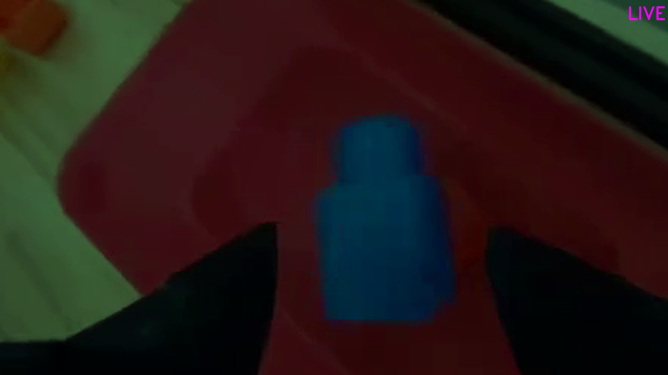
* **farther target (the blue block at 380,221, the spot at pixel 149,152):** spot at pixel 149,152
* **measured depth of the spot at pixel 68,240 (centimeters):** 24.6
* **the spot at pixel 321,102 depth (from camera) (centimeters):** 22.2
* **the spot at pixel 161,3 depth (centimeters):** 25.7
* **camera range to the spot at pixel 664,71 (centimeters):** 16.8
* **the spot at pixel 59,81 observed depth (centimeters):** 26.5
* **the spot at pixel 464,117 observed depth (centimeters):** 20.0
